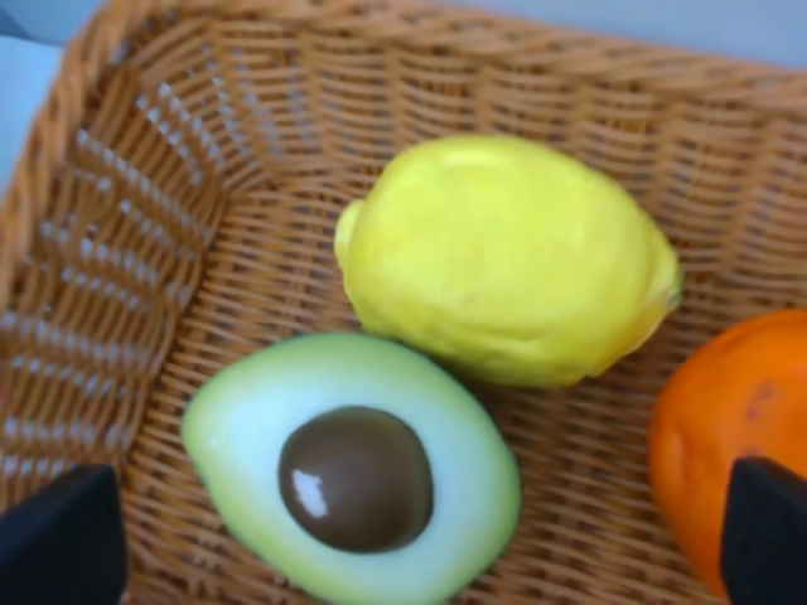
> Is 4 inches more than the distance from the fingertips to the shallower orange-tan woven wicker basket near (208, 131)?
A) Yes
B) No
B)
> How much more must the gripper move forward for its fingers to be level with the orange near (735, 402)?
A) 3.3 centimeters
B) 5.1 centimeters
B)
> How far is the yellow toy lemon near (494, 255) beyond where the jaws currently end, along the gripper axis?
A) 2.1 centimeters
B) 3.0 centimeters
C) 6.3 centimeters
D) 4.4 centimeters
C)
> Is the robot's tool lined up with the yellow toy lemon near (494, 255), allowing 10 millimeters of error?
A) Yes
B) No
B)
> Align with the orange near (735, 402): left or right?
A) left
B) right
B)
